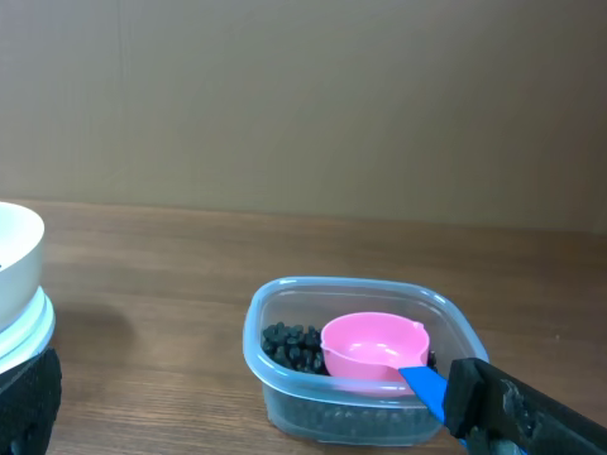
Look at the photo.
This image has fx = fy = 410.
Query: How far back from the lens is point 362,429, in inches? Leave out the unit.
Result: 10.6
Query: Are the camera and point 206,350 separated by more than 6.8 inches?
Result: yes
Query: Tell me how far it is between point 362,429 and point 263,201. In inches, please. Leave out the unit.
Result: 16.3
